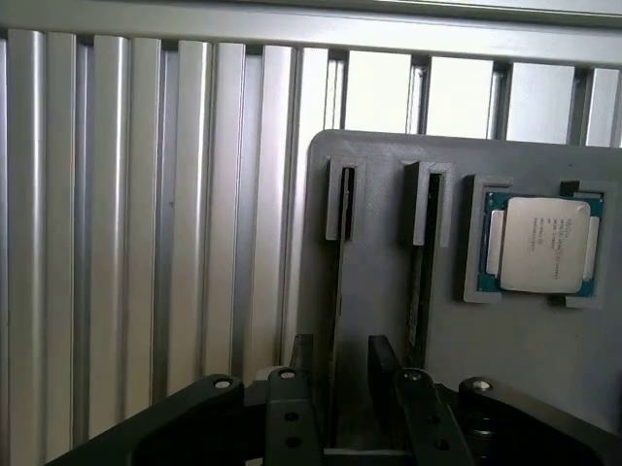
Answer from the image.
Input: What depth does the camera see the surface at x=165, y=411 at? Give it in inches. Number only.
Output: 3.5
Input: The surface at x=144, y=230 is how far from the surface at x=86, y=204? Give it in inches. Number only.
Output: 1.3
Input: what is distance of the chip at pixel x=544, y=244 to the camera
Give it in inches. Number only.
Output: 6.6
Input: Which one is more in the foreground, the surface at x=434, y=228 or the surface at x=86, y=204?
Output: surface at x=434, y=228
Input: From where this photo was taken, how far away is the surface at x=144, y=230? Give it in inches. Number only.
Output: 7.4
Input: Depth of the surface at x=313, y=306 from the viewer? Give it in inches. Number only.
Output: 7.4
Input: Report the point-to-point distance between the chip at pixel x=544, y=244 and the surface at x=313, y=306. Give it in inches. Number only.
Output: 4.2
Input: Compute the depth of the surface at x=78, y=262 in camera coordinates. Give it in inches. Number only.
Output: 7.5
